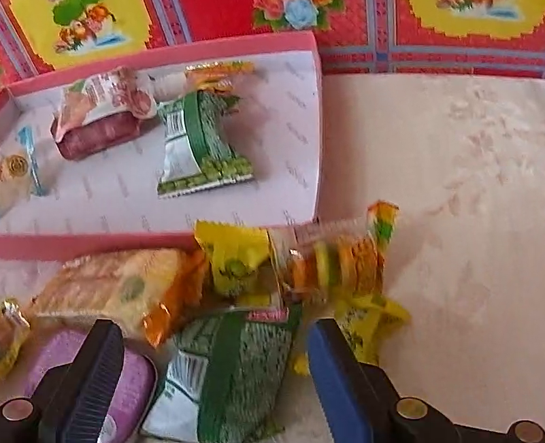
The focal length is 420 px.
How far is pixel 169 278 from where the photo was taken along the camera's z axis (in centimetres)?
15.7

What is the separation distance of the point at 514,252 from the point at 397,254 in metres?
0.060

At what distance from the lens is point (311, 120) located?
0.255 metres

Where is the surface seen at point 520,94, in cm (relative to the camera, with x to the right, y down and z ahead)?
(17.8, -8.8, 24.9)

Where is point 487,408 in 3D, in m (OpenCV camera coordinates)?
(0.088, 0.073, 0.140)

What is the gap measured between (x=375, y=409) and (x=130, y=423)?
10.7 cm

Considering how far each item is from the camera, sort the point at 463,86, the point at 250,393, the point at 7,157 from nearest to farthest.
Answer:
the point at 250,393, the point at 7,157, the point at 463,86

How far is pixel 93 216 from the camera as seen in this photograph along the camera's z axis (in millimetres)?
233

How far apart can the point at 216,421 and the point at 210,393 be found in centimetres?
1.0

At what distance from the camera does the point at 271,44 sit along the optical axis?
28.0 centimetres

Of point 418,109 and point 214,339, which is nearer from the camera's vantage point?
point 214,339

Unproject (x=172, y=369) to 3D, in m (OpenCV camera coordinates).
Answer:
(-0.037, 0.056, 0.148)

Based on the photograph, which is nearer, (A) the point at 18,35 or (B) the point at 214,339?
(B) the point at 214,339

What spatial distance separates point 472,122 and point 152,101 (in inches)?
8.41

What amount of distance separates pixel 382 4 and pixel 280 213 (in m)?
0.164

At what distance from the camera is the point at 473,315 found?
165 mm

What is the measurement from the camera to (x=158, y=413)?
0.145m

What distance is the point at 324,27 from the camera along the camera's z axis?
0.886 ft

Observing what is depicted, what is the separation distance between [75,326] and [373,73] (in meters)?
0.261

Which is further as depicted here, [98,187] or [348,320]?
[98,187]

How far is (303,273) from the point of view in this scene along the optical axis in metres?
0.157

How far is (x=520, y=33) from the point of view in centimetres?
24.5

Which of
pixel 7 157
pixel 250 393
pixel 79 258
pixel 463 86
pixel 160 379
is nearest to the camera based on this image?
pixel 250 393
